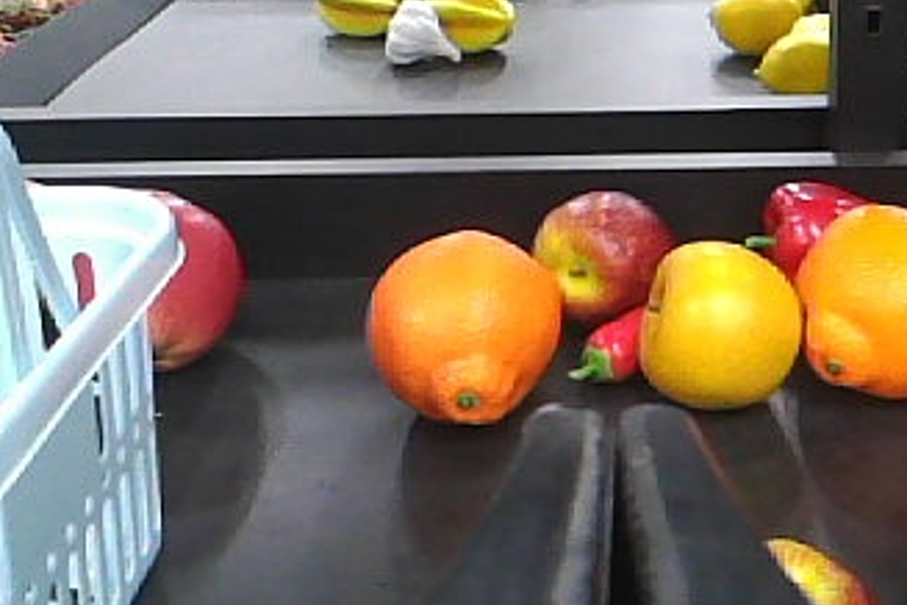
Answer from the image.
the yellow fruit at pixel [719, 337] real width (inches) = 3
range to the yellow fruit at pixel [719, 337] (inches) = 26
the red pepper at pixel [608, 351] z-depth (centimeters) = 71
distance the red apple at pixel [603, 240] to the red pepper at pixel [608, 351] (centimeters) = 6
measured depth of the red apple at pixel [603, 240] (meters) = 0.74
